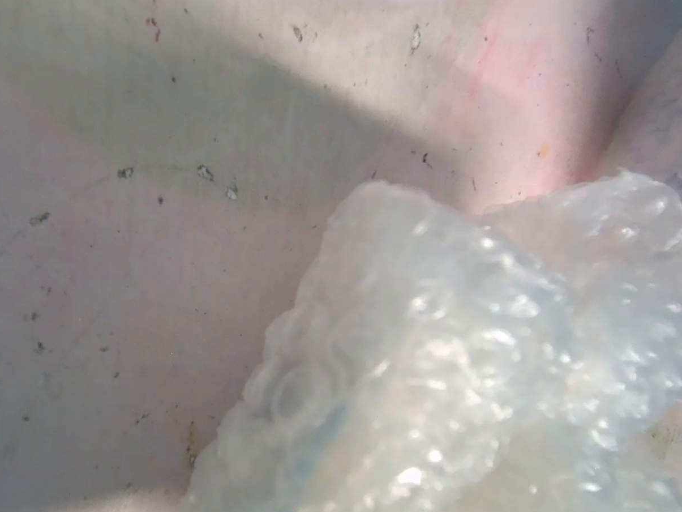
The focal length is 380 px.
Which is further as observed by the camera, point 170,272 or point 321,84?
point 321,84

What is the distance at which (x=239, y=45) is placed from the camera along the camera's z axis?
4.14 inches

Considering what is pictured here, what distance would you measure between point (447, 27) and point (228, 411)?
0.471 ft

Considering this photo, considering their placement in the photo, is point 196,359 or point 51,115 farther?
point 196,359

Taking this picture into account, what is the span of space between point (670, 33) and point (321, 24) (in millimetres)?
222

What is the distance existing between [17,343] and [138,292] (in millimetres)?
30

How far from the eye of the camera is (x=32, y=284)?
7.6 cm

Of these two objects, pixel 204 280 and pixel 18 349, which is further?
pixel 204 280

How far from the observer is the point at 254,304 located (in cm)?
11.2

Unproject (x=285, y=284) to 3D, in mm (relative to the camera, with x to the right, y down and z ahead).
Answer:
(-18, 9, 118)

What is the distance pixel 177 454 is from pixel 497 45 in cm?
17.9

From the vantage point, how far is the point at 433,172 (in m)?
0.155

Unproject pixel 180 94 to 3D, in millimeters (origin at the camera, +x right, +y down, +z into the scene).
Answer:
(-42, -39, 96)

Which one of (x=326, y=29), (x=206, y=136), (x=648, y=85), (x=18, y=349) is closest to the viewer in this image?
(x=18, y=349)

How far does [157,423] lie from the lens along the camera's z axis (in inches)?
3.73

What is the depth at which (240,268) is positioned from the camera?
109 millimetres

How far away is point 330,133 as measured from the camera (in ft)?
0.411

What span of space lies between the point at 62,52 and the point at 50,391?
0.075m

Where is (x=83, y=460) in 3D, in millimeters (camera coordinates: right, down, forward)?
(-66, 50, 83)

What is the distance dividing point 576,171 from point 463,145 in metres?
0.080

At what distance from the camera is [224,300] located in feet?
0.347

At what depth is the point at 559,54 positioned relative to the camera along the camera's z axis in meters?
0.196

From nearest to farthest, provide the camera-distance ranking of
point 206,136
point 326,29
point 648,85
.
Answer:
point 206,136
point 326,29
point 648,85
